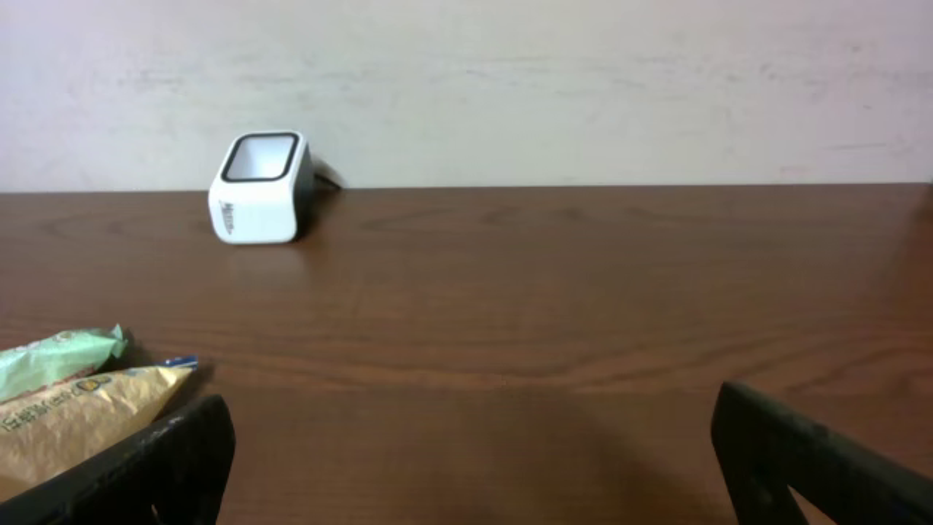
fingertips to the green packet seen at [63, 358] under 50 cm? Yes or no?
yes
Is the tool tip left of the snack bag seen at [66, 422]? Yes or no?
no
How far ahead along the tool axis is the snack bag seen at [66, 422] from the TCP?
0.12 m
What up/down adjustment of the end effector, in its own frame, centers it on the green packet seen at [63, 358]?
down 0.11 m
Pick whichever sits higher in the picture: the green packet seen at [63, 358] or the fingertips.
the green packet seen at [63, 358]
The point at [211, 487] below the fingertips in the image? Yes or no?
yes
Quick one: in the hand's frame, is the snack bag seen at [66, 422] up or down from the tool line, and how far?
down 0.11 m
